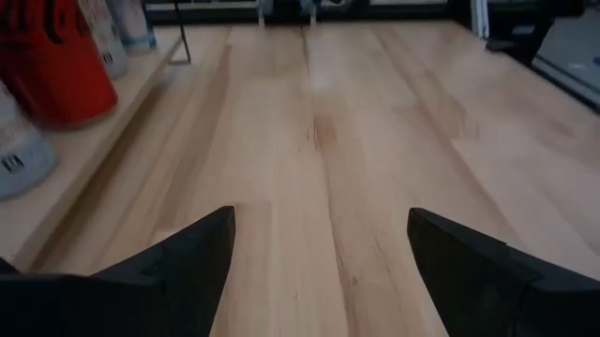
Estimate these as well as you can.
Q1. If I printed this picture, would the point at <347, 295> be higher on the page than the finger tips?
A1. no

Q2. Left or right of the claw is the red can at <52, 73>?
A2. left

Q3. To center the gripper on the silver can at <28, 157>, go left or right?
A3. left

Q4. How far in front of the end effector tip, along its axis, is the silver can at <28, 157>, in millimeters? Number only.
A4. 91

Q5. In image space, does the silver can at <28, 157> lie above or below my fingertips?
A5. above

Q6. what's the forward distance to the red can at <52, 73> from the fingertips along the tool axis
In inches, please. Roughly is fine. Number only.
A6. 5

